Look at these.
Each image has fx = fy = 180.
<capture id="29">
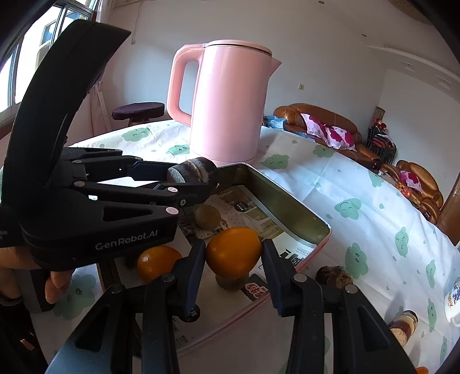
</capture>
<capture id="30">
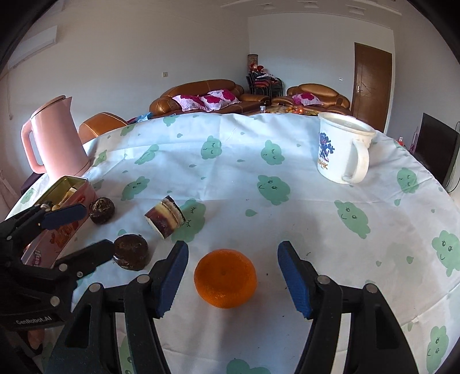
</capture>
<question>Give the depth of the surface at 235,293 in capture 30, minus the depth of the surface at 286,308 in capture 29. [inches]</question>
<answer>1.8 inches</answer>
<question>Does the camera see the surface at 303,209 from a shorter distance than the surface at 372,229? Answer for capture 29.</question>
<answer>yes</answer>
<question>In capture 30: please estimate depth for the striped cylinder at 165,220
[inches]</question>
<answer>6.7 inches</answer>
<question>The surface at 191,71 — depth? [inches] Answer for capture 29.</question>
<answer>68.2 inches</answer>
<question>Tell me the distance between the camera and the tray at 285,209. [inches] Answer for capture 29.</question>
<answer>8.2 inches</answer>
